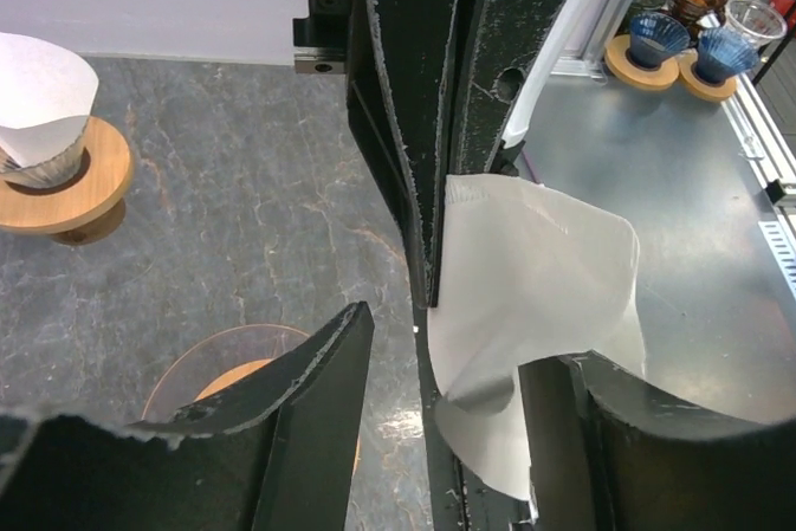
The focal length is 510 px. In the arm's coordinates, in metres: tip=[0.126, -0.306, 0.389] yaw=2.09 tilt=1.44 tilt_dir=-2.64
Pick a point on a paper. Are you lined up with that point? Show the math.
Paper: pixel (17, 82)
Spot straight below the gripper: (393, 485)
Offset right in the image ≈ -0.275 m
Offset up in the image ≈ 0.217 m
Image right, in the arm's axes = (cos(yaw), sin(yaw)) = (cos(2.09), sin(2.09)) = (-0.496, 0.868)
Image up, in the arm's axes = (-sin(yaw), cos(yaw)) = (-0.868, -0.496)
Move = offset right * image right + offset up * image up = -0.275 * (-0.496, 0.868) + 0.217 * (-0.868, -0.496) = (-0.052, -0.346) m
Goal = tip + move = (0.126, -0.306) + (-0.052, -0.346) = (0.074, -0.652) m
Length of the move = sqrt((-0.052)^2 + (-0.346)^2) = 0.350 m
Lined up (within 0.02 m)? 0.350 >= 0.02, so no
